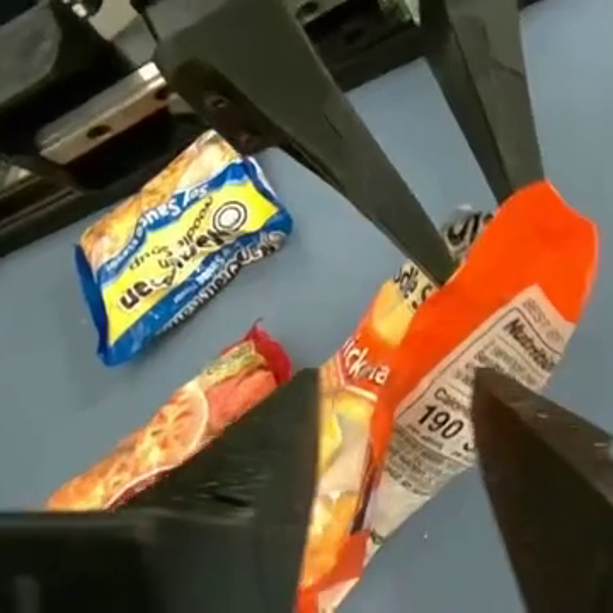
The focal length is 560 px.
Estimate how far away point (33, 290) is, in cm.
39.8
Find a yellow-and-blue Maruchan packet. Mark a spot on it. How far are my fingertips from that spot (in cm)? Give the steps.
Where the fingertips would meet: at (411, 398), depth ≈ 10.9 cm
Yellow-and-blue Maruchan packet: at (167, 247), depth ≈ 31.9 cm
Ahead = object depth - fingertip depth = 31.9 - 10.9 = 21.0 cm
Right of the fingertips ≈ -12.0 cm
Down from the fingertips ≈ -5.1 cm
Straight-line distance = √(ahead² + right² + down²) = √(21.0² + (-12.0)² + (-5.1)²) = 24.7 cm
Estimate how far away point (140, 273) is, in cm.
30.9
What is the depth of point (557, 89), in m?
0.297
